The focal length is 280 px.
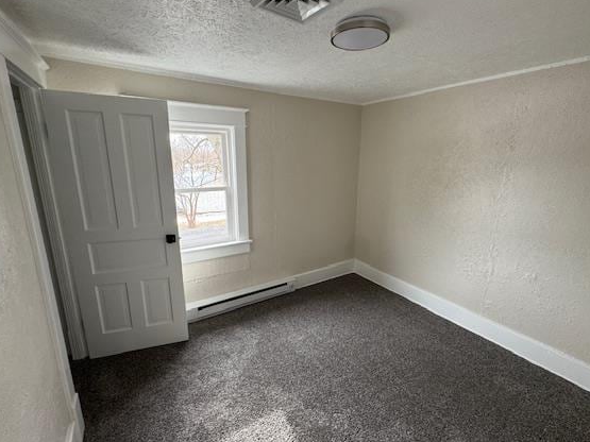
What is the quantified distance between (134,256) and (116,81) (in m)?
1.33

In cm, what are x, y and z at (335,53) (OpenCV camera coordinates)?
(26, -105, 176)

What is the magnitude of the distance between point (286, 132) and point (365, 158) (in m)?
1.10

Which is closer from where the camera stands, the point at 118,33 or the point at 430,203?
the point at 118,33

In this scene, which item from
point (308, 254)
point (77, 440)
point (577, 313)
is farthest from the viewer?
point (308, 254)

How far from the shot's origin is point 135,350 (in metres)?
2.34

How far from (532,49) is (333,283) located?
111 inches

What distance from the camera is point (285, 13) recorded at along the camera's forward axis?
1.27m

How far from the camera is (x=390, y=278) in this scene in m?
3.30

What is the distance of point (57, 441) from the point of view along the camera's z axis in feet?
4.33

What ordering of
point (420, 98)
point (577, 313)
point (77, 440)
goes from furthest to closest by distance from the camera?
point (420, 98) → point (577, 313) → point (77, 440)

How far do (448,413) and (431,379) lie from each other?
0.91 feet

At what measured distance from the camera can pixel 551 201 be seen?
192cm

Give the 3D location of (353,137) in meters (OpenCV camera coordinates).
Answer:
(0.74, -1.04, 3.46)

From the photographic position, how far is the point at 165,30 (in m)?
1.54

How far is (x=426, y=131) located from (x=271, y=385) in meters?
2.63

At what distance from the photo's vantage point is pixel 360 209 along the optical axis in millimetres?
3663

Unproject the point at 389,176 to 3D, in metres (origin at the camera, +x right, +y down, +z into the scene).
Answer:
(1.11, -0.51, 3.19)

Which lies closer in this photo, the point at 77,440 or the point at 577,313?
the point at 77,440

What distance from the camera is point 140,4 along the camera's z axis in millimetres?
1287

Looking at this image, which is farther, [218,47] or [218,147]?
[218,147]

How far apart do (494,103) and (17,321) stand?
3.13 metres

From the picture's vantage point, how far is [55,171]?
76.5 inches
